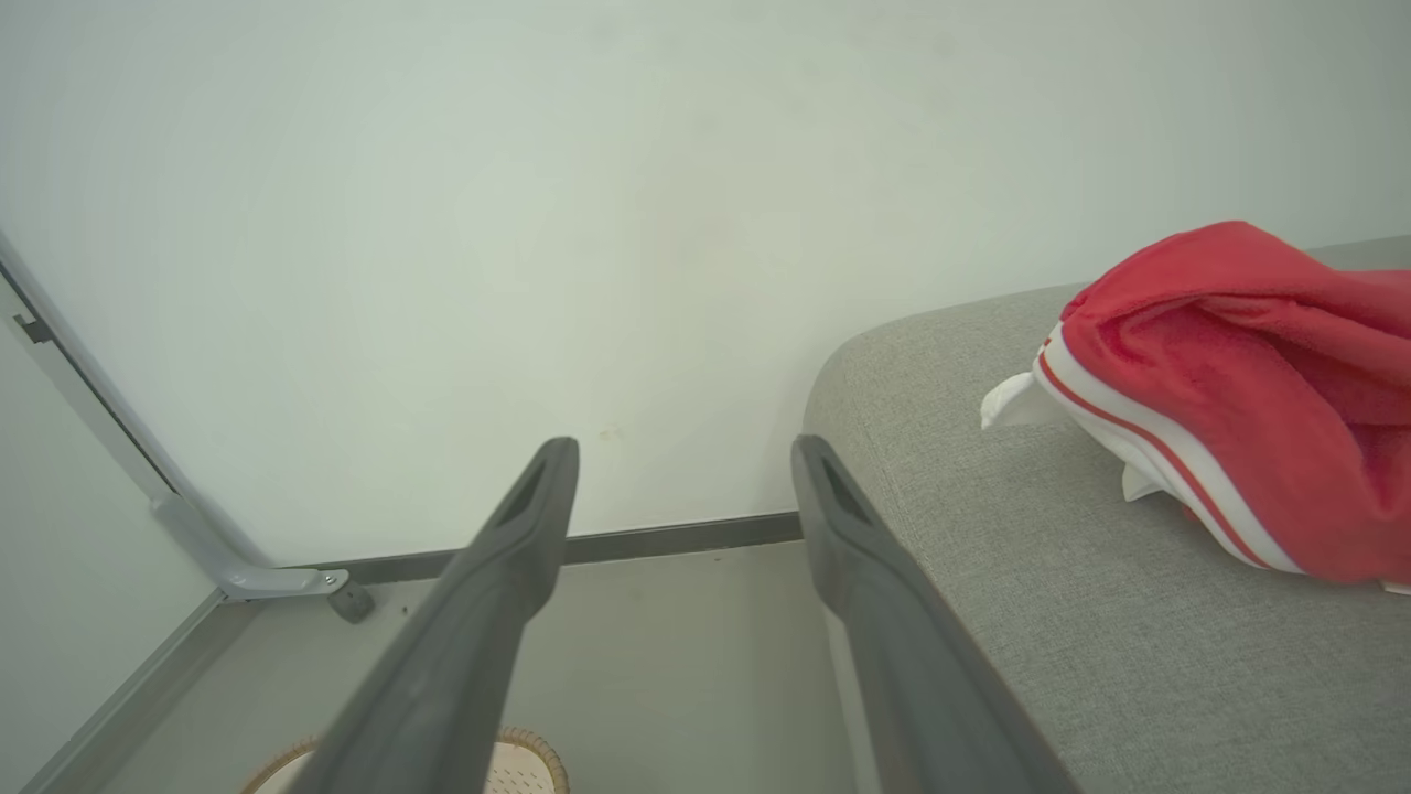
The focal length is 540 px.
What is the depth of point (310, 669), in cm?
71.1
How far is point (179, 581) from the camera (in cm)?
72.5
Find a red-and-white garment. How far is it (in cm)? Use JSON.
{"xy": [1221, 360], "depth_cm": 16.8}
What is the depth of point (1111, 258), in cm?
51.4
